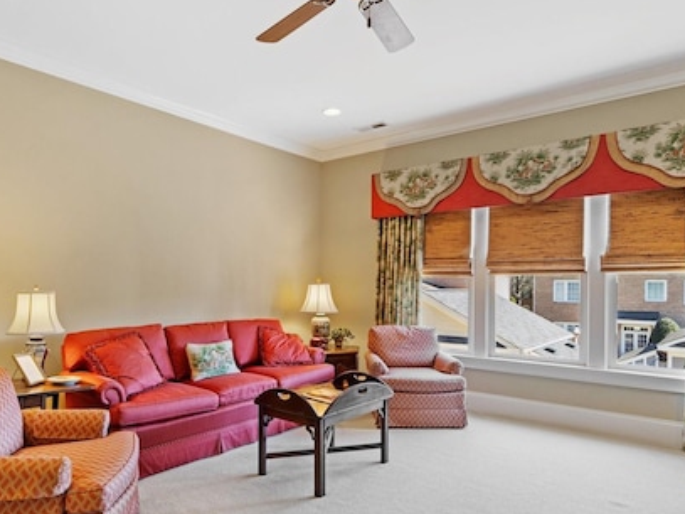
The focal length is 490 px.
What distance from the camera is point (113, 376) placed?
3.31 metres

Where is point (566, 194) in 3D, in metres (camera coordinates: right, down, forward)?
(1.98, -0.54, 4.61)

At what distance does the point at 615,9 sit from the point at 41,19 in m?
3.63

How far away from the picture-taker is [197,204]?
4788 mm

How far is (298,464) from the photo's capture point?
3.40 m

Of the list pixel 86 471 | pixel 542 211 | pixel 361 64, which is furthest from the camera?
pixel 542 211

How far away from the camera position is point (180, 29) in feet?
10.7

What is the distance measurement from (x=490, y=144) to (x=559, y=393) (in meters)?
2.50

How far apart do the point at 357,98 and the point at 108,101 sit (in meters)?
2.19

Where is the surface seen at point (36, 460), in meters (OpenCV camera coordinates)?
(-1.22, 0.81, 1.79)

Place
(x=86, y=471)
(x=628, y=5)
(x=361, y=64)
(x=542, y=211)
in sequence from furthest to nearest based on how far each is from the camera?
(x=542, y=211)
(x=361, y=64)
(x=628, y=5)
(x=86, y=471)

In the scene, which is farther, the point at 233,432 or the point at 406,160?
the point at 406,160

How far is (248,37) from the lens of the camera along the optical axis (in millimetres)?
3438

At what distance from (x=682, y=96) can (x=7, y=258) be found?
211 inches

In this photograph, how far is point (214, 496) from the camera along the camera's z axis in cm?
283

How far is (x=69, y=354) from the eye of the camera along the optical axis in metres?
3.45

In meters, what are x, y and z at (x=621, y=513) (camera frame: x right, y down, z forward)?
(1.56, 1.45, 2.82)

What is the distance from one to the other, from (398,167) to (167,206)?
2638 millimetres

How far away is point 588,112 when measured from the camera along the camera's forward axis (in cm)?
465

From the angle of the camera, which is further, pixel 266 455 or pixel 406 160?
pixel 406 160

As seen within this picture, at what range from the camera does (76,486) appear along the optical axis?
1861 millimetres

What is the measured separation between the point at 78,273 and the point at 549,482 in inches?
149
